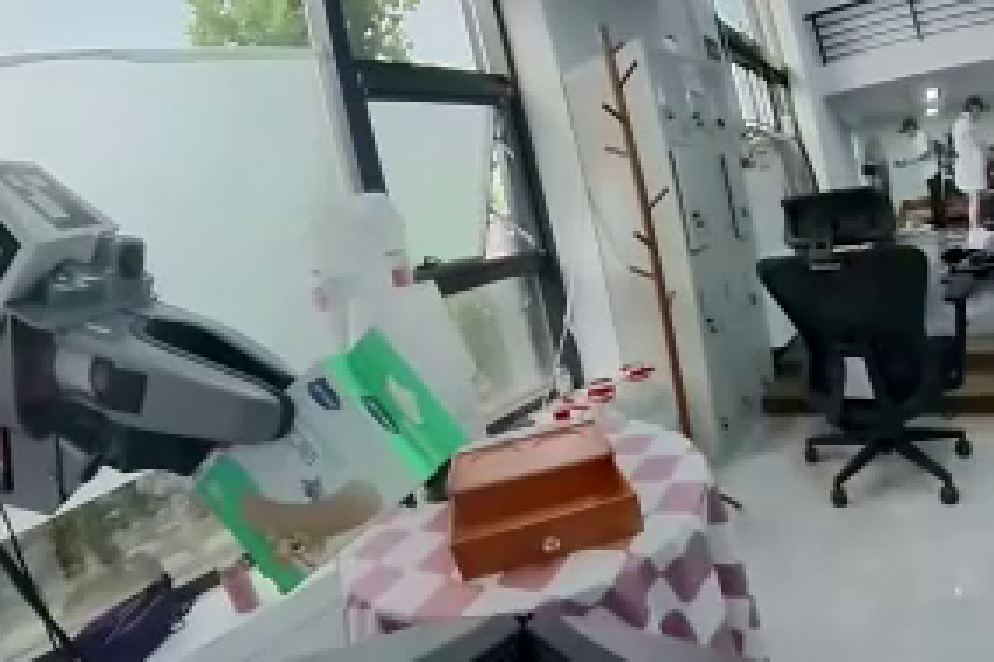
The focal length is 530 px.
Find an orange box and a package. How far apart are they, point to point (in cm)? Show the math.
Orange box: at (544, 495), depth ≈ 74.9 cm
Package: at (372, 436), depth ≈ 22.9 cm
Gap in the image plane ≈ 18.1 cm
Depth gap = 74.9 - 22.9 = 52.0 cm
Straight-line distance = √(gap in the image plane² + depth gap²) = √(18.1² + 52.0²) = 55.1 cm
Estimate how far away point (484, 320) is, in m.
2.34
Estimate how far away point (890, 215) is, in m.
1.30
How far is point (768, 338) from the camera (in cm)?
278.0
